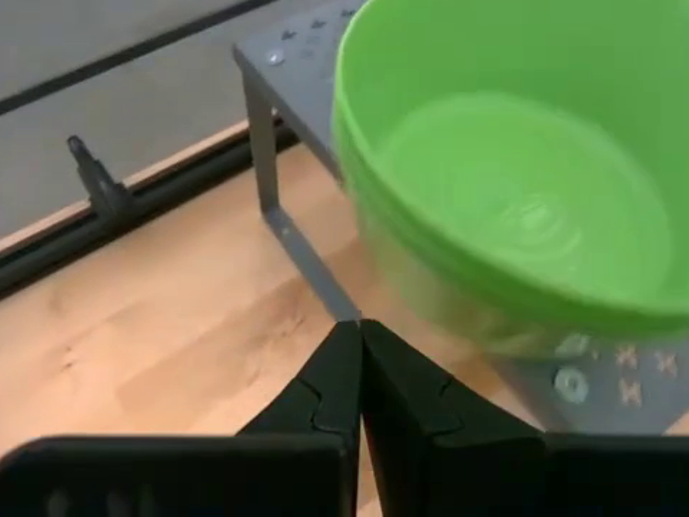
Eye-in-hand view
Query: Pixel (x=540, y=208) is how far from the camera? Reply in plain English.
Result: Along the camera's viewing axis, pixel (x=540, y=208) is 166 mm out.
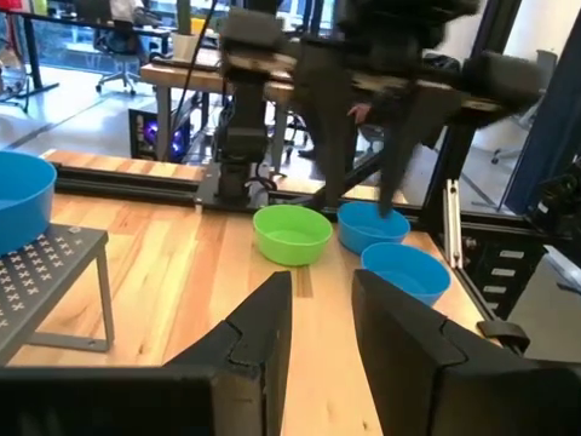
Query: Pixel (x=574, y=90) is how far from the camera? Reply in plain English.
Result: Along the camera's viewing axis, pixel (x=574, y=90) is 2170 mm out.
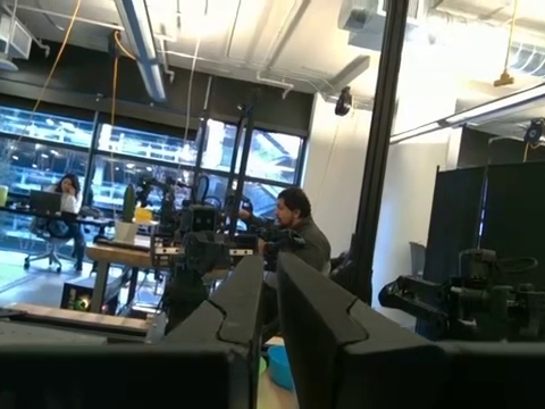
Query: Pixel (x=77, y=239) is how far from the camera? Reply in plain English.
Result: Along the camera's viewing axis, pixel (x=77, y=239) is 3798 mm out.
